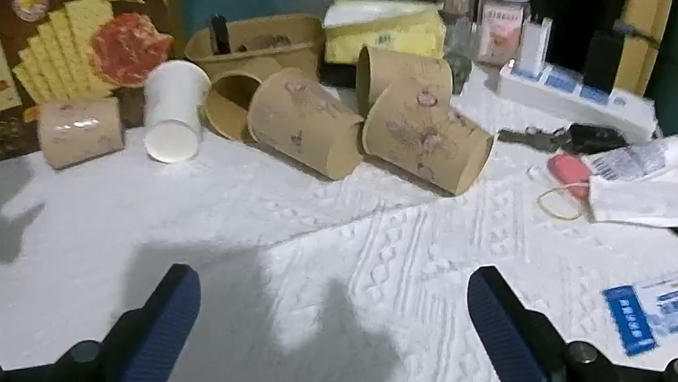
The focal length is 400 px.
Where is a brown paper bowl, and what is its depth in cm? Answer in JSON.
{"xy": [294, 115], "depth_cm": 31.7}
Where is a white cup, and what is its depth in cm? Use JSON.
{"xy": [178, 86], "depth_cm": 36.4}
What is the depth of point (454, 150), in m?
0.283
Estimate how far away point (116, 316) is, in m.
0.232
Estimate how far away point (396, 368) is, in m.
0.203
